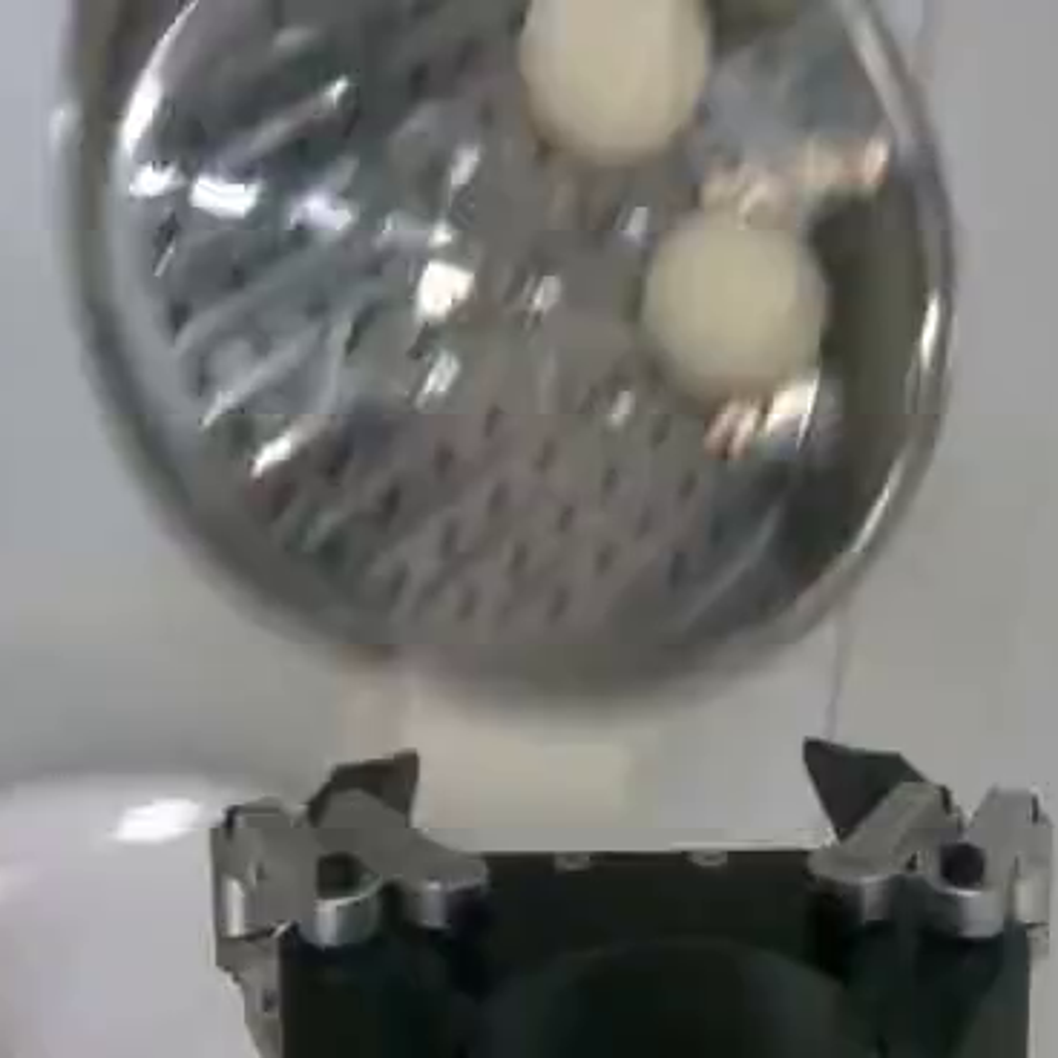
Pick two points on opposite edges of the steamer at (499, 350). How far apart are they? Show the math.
Actual size ≈ 28.6 cm
Edges: (93, 350), (944, 350)
Size in pixels = 944 - 93 = 851 px
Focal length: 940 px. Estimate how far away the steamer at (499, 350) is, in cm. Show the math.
Depth = focal length · actual size / size in pixels = 940 · 28.6 / 851 = 31.6 cm
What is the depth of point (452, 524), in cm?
33.6
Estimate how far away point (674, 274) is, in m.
0.357
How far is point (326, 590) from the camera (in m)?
0.314
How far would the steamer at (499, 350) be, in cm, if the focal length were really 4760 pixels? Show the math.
Depth = focal length · actual size / size in pixels = 4760 · 28.6 / 851 = 160.0 cm
